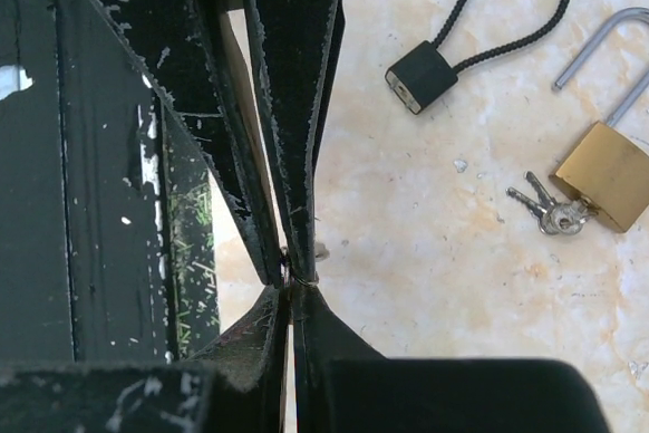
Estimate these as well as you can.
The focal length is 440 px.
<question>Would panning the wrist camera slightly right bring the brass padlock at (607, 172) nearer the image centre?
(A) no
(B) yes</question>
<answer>(B)</answer>
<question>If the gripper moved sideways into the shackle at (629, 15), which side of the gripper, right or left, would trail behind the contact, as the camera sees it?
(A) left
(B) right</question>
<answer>(A)</answer>
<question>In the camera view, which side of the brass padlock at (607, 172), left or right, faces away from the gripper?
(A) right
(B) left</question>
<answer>(A)</answer>
